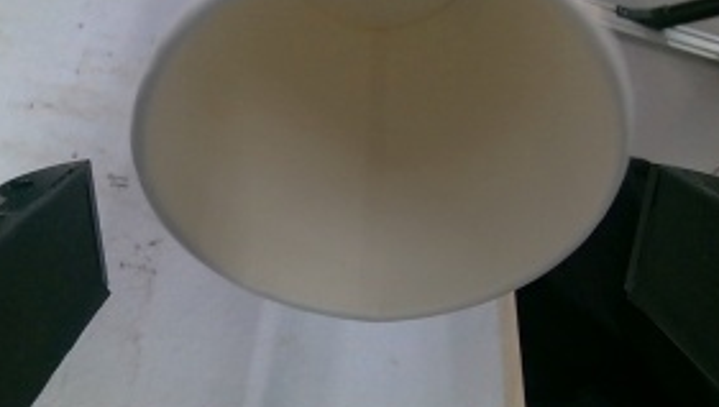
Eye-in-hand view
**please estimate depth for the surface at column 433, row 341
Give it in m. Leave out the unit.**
0.226

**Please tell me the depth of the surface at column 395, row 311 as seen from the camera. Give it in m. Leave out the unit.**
0.110

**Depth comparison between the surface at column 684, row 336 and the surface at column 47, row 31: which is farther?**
surface at column 47, row 31

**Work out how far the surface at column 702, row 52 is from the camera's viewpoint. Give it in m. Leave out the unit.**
1.308

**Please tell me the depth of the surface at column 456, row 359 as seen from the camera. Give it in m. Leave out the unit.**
0.226

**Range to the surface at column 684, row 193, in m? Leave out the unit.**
0.091

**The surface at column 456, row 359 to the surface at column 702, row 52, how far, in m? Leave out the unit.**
1.374

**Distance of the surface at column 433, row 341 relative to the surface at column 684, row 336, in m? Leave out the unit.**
0.142

